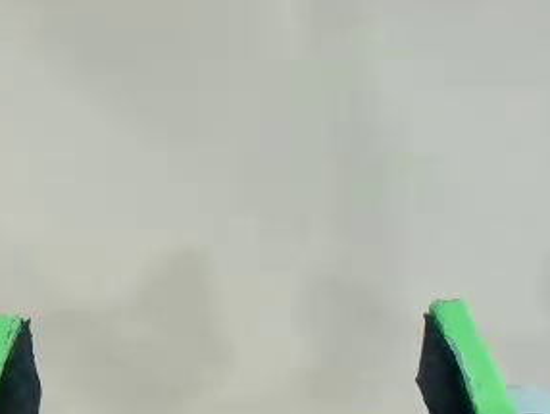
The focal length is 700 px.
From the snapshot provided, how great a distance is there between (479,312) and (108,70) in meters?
0.177

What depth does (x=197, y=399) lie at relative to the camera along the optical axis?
10.24 inches

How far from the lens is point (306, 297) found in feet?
0.876

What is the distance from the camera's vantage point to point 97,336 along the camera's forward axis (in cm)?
25.5

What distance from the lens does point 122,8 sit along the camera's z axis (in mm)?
260

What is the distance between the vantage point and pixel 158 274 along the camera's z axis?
0.259m

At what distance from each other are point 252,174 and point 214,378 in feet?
0.261

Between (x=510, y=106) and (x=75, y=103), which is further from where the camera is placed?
(x=510, y=106)

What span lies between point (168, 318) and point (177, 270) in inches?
0.74

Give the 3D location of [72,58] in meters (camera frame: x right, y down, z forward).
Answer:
(-0.078, -0.056, 0.256)

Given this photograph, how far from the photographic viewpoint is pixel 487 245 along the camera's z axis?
278mm

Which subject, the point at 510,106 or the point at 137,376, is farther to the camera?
the point at 510,106

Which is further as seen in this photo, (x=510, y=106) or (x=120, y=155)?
(x=510, y=106)

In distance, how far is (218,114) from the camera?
0.264 m

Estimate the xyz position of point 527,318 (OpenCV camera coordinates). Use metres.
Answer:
(0.107, 0.048, 0.280)

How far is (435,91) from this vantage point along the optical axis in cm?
27.7

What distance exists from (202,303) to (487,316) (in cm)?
11.6

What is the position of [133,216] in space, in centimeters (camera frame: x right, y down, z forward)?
(-5.3, 0.4, 25.8)

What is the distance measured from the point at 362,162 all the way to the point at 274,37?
0.060 metres

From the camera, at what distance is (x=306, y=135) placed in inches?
10.58

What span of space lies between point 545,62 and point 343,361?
0.500 ft
